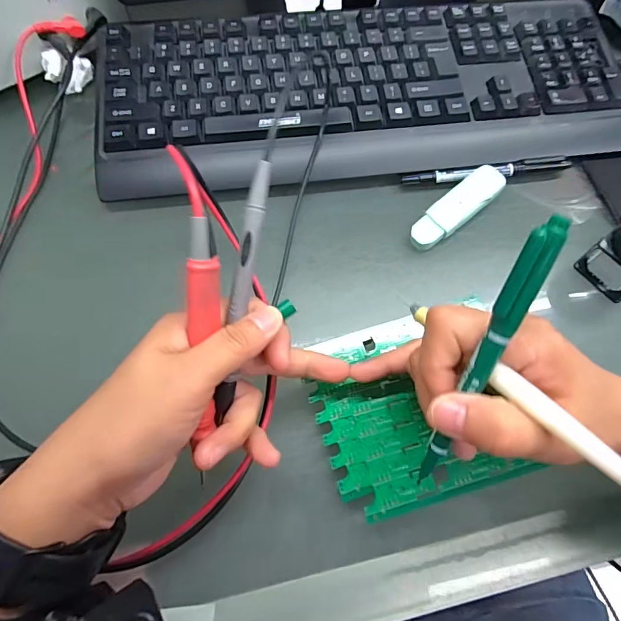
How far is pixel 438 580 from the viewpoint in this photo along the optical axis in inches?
9.81

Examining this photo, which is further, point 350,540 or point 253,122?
point 253,122

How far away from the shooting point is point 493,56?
13.77 inches

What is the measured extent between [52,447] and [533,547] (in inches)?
10.11

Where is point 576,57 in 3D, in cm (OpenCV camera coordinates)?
(23.2, -22.1, 35.0)

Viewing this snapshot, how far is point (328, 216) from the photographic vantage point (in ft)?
1.089

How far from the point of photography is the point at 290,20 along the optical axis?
35.5 cm

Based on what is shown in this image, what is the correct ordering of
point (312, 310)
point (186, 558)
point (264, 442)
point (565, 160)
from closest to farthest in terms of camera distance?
point (264, 442), point (186, 558), point (312, 310), point (565, 160)

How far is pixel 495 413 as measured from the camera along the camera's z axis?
17.1 centimetres

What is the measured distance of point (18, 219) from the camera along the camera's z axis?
327 millimetres

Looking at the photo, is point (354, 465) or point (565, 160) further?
point (565, 160)

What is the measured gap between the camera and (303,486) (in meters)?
0.265

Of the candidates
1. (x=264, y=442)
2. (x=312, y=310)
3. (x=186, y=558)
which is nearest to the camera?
(x=264, y=442)

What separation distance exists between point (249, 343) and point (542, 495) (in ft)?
0.679

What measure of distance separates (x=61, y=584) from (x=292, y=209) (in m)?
0.251

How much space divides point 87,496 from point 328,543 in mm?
135

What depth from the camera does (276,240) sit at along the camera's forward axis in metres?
0.319

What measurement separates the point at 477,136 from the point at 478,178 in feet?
0.151

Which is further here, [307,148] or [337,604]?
[307,148]

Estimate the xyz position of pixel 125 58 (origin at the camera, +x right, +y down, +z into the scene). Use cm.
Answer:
(-14.6, -20.2, 34.0)

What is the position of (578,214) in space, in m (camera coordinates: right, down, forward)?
(0.214, -0.077, 0.329)

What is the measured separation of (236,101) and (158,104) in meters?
0.060

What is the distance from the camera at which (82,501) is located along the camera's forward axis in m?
0.184
